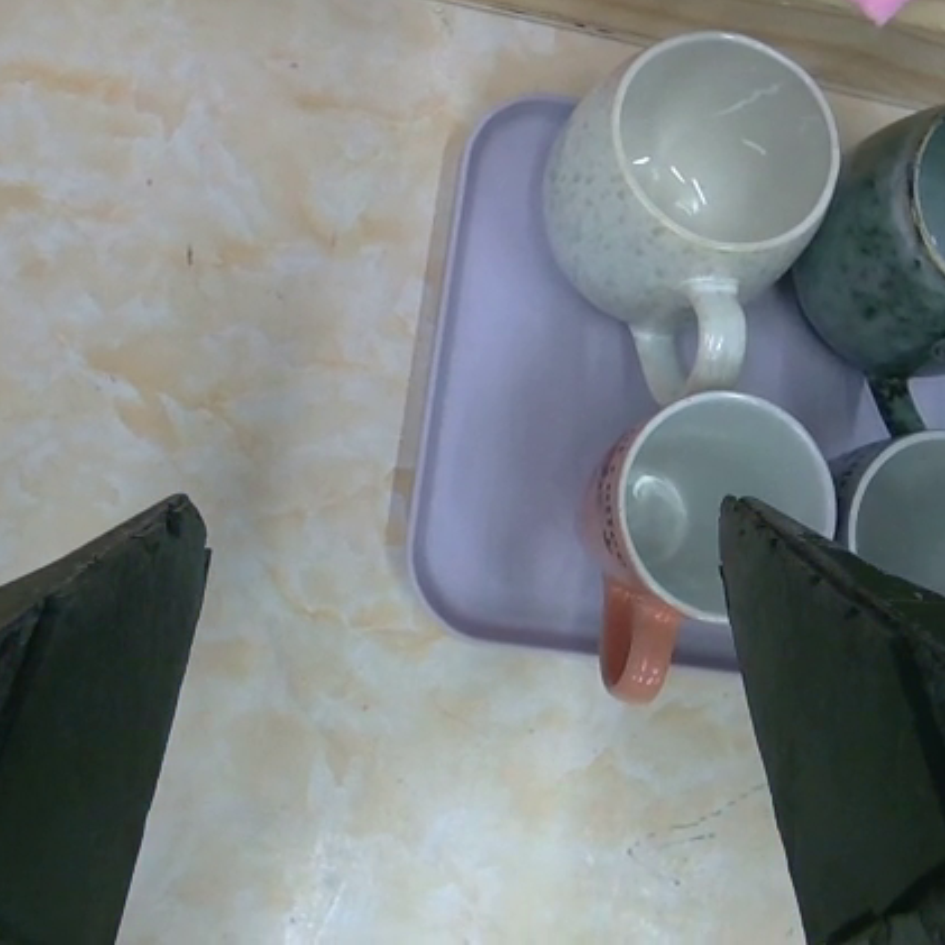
Operator: If you counted objects on each side of the photo's vertical midline, which side's count, left or right, would include the pale speckled cup near [687, 182]?
Robot: Right
Operator: To spot the orange handle near the beginning of an edge-to-edge sweep of the photo, should the sweep begin at the left or right edge?
Robot: Right
Operator: If the orange handle were pushed directly toward the centre of the photo, which way would it move in the image, left or right?
Robot: Left
